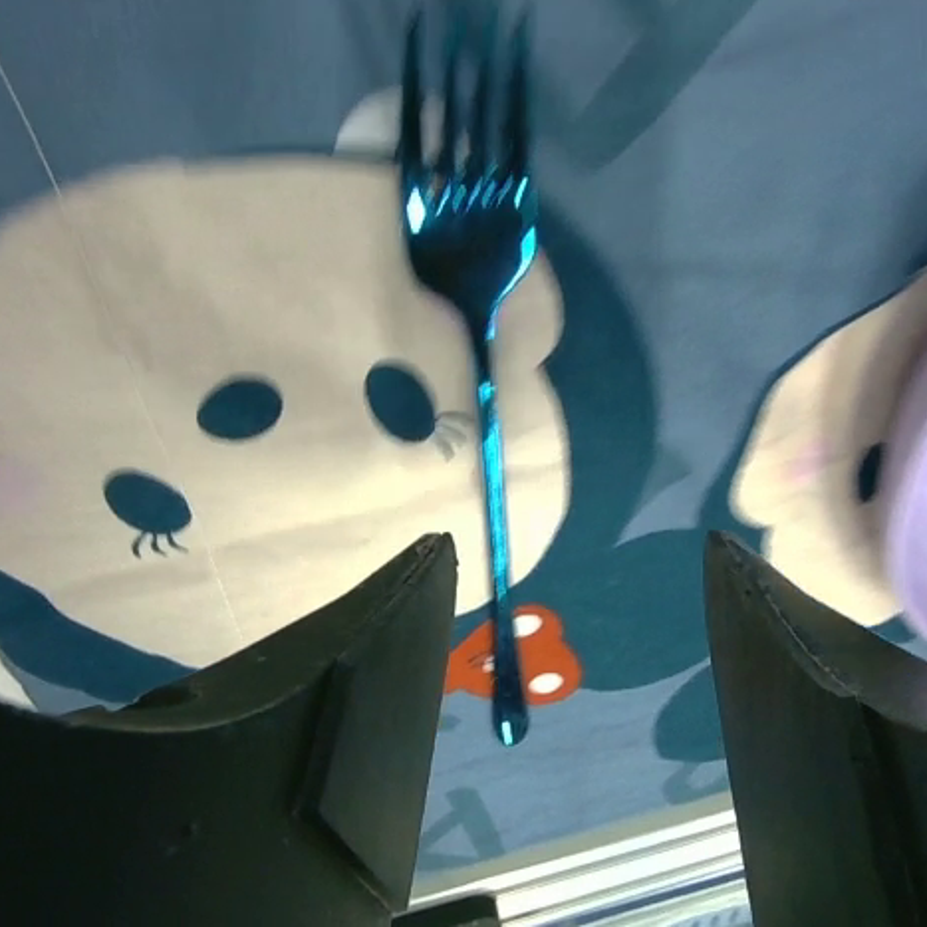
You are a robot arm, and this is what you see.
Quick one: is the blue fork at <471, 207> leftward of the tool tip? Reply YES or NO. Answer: YES.
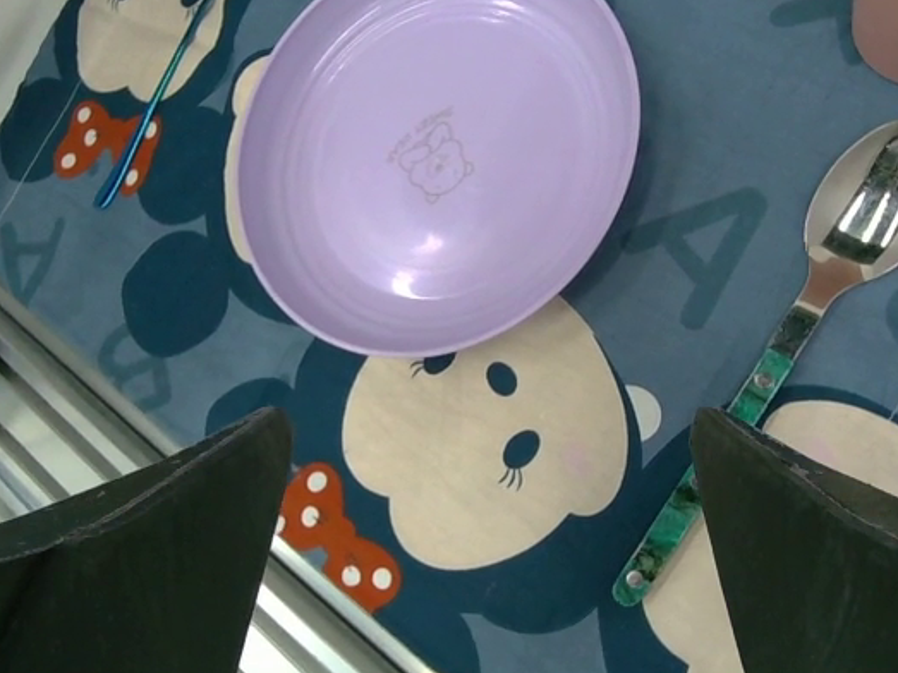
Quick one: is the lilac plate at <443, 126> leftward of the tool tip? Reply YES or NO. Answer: YES.
